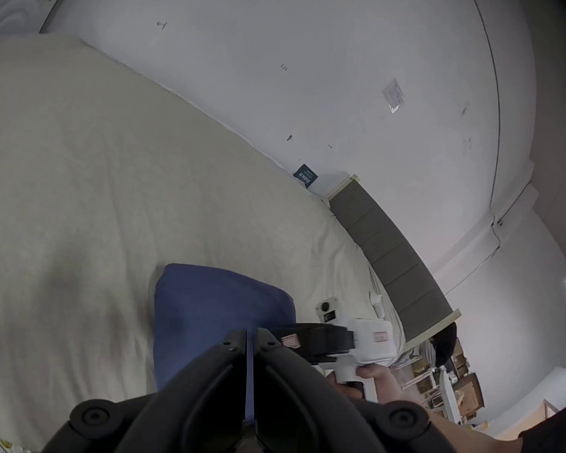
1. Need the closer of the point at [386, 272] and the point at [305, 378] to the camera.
the point at [305, 378]
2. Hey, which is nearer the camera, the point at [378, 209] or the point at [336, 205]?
the point at [378, 209]
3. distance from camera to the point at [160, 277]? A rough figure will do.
221 millimeters
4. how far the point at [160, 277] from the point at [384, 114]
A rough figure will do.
1689 millimeters
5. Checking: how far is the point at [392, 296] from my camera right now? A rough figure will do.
1061 millimeters
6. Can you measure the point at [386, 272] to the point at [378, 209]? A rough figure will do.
422 millimeters
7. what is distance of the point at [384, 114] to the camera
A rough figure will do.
1345 millimeters
